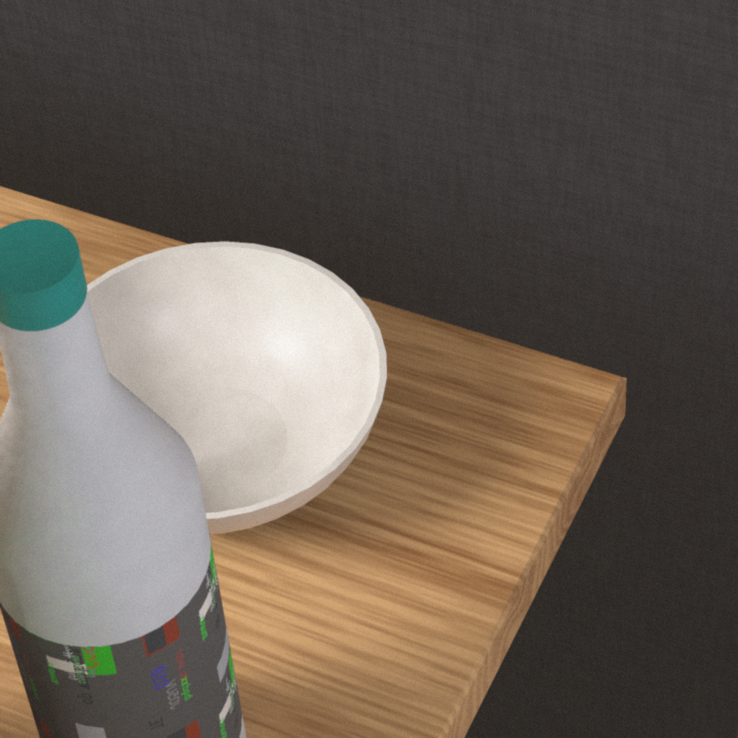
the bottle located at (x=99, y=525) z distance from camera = 30.2 inches
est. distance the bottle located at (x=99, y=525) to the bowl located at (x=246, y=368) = 12.1 inches
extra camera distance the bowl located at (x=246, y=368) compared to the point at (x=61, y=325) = 13.8 inches
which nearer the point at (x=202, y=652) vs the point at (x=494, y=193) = the point at (x=202, y=652)
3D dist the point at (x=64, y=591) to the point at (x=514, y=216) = 25.6 inches
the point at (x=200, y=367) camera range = 42.1 inches
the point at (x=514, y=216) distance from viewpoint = 54.3 inches
